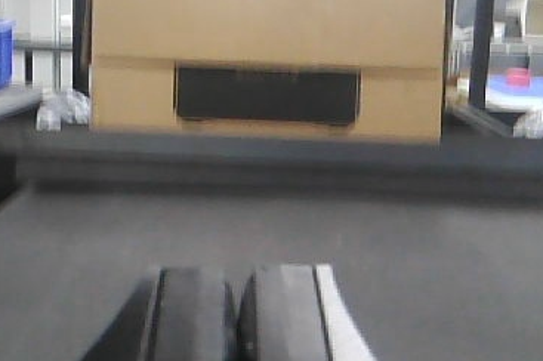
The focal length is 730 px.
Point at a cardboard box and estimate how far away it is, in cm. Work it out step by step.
Position in the image: (289, 31)
Endpoints: (93, 46), (441, 58)
Size in the image = sqrt((441 - 93)^2 + (58 - 46)^2) = 348 px
Physical size: about 43.4 cm
Distance from the camera = focal length * physical size / size in the image = 730 * 43.4 / 348 = 91.0 cm
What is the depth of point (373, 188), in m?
0.915
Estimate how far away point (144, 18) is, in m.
0.911
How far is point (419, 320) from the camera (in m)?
0.589
